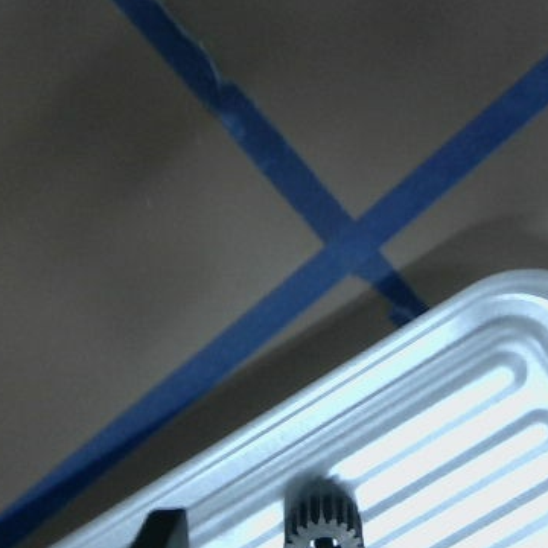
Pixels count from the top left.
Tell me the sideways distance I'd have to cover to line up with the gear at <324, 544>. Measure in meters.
0.018 meters to the left
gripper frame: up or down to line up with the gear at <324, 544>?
down
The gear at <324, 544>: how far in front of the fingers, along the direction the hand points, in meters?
0.028 meters
